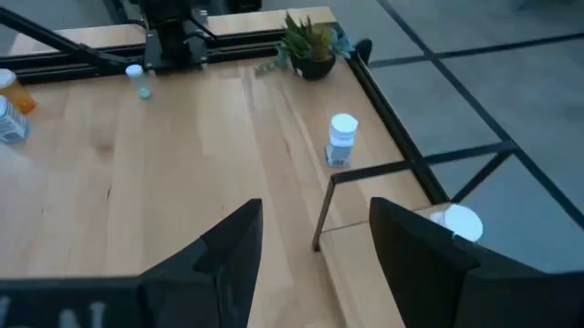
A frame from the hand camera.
How far is the thin black metal post at pixel [502, 156] from me, looking through this camera?
~31.8 centimetres
My fingers vs the thin black metal post at pixel [502, 156]: how far apart, left to right?
22.0 centimetres right
